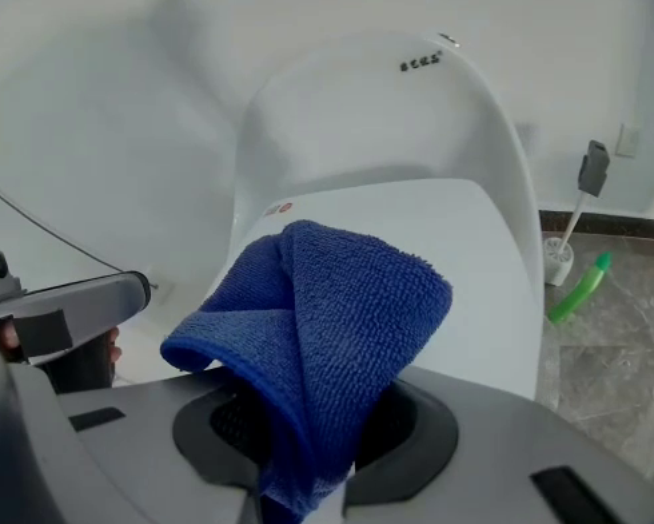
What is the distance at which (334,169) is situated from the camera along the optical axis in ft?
0.969

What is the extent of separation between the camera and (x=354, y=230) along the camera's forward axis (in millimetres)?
209

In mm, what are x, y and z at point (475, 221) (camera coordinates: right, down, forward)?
(135, -36, 158)

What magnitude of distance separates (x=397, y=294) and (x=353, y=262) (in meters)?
0.021

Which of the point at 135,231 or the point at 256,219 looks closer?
the point at 256,219

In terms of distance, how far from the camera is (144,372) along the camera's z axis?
0.453 metres

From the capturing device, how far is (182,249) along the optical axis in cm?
56.9

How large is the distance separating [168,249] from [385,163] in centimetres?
64.8

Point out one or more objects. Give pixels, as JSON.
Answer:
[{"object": "cloth", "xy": [327, 309]}]

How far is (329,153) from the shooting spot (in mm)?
280

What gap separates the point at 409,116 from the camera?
0.670 feet

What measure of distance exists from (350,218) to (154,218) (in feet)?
2.044

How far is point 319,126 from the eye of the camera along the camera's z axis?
0.256m

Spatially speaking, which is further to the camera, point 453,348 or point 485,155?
point 485,155

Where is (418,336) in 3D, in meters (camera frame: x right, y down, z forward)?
(0.032, 0.026, 0.064)

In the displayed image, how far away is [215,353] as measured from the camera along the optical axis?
6.3 cm

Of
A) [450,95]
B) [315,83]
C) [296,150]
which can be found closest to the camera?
[450,95]

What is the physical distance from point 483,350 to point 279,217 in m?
0.270
